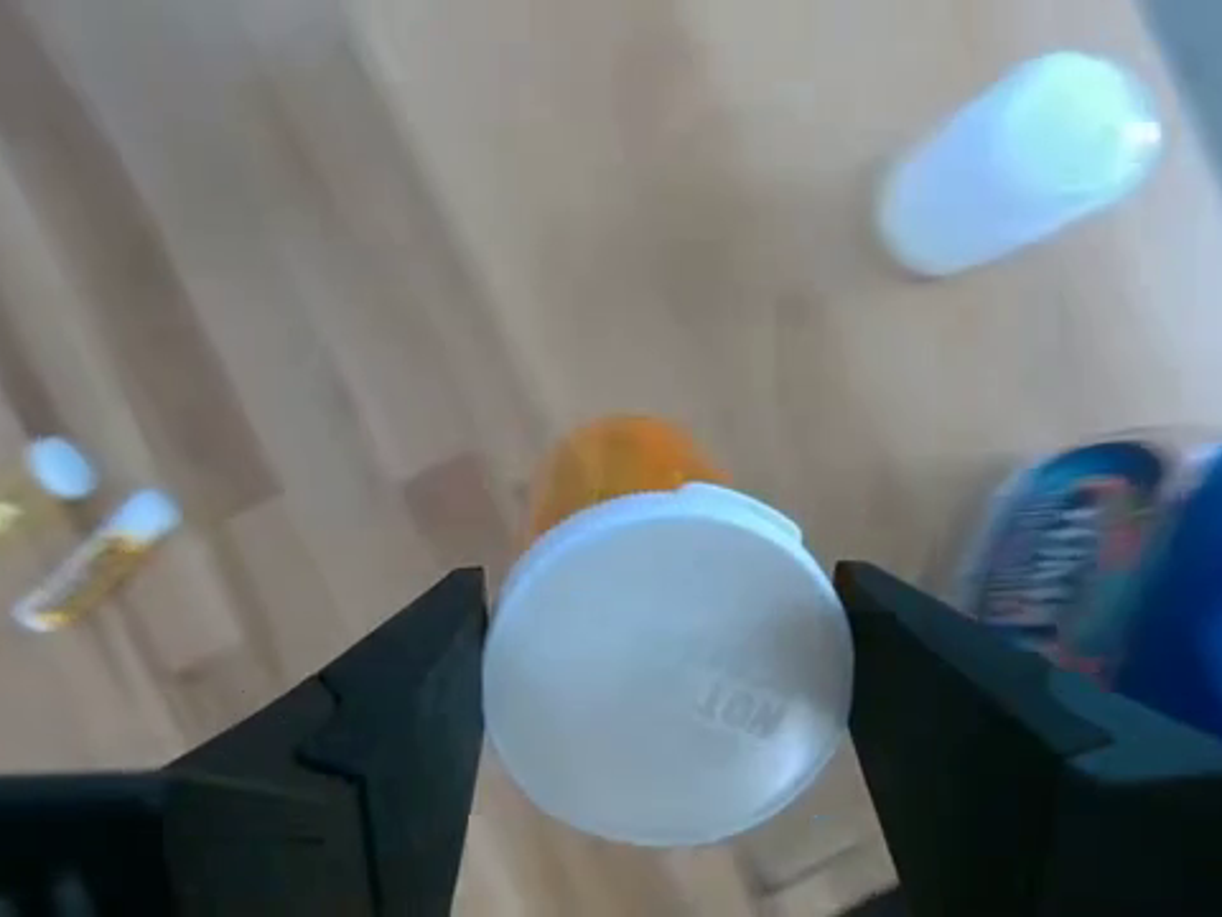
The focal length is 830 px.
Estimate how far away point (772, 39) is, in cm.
21.8
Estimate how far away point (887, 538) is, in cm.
22.2
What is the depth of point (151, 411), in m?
0.35
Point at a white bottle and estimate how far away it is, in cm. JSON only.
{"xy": [1047, 149], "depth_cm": 15.9}
